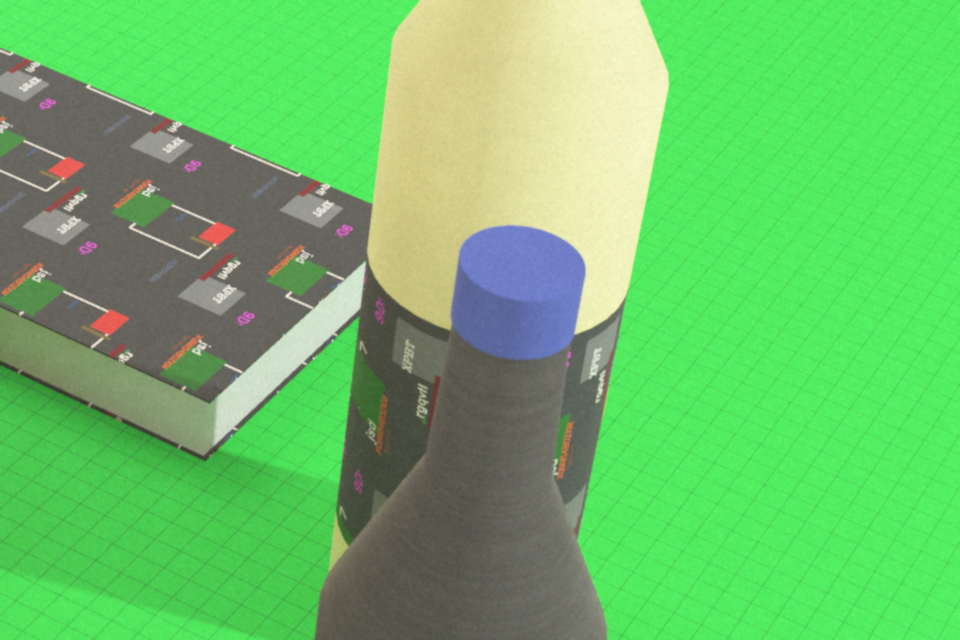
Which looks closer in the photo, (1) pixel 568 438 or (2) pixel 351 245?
(1) pixel 568 438

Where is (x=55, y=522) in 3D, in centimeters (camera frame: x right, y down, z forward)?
(-15.8, 7.5, 93.7)

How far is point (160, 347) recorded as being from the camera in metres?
0.979

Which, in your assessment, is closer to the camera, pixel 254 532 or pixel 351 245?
pixel 254 532

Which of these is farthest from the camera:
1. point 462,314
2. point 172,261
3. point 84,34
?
point 84,34

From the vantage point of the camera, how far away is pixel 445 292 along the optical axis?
0.797m

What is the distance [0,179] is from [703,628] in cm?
35.4

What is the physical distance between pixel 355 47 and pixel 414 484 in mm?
635

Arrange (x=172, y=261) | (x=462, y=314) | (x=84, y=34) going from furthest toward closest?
(x=84, y=34), (x=172, y=261), (x=462, y=314)

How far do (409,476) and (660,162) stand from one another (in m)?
0.575

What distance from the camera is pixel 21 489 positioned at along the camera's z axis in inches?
37.37

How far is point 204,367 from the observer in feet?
3.192

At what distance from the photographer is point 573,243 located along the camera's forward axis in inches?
30.91

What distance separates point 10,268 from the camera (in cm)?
100.8

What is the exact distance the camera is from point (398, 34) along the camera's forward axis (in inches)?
31.07

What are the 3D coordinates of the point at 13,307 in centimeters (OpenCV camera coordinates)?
(-18.3, -0.5, 98.8)

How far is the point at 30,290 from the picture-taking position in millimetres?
998

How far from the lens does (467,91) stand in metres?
0.759

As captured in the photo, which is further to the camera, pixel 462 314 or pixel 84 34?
pixel 84 34

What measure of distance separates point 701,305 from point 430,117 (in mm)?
354

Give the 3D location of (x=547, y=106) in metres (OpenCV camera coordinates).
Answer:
(0.020, -0.064, 0.756)

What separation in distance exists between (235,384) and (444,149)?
238mm
